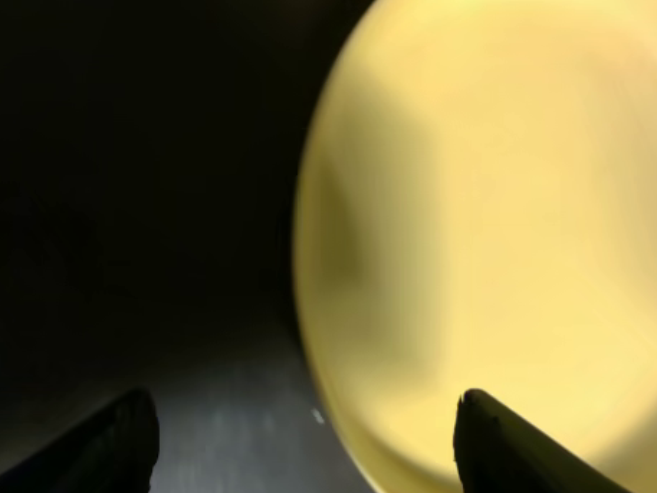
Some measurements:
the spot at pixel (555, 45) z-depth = 15 centimeters
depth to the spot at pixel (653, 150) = 17 centimeters
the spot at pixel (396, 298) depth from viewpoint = 13 centimeters
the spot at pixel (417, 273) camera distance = 14 centimeters
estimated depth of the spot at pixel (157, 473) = 11 centimeters
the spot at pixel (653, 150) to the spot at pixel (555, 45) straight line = 5 centimeters
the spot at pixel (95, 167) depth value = 11 centimeters
